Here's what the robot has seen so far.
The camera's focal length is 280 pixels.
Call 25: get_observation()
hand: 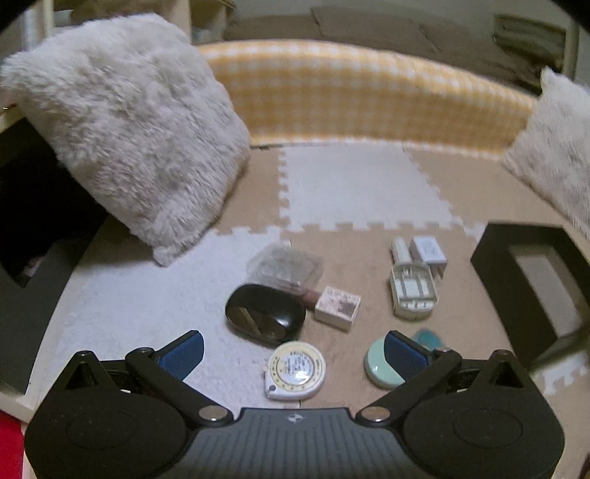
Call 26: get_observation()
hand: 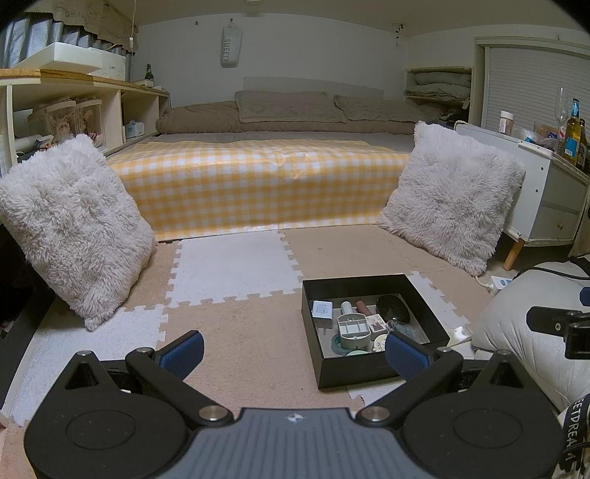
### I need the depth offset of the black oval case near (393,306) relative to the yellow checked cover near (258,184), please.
-8.7 inches

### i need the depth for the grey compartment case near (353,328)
17.1 inches

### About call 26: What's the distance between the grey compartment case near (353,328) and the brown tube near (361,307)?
2.6 inches

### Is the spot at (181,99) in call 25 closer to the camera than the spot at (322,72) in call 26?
yep

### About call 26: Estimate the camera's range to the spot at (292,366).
15.7 inches

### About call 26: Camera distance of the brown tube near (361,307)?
19.2 inches

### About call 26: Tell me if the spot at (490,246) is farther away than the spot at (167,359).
yep

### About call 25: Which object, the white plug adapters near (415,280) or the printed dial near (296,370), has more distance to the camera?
the white plug adapters

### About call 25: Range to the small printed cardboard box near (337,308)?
10.4 inches

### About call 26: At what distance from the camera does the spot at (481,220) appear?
22.9 inches

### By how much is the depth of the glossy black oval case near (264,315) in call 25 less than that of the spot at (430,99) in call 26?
57.8 inches

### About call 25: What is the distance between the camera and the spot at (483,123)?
19.3 inches

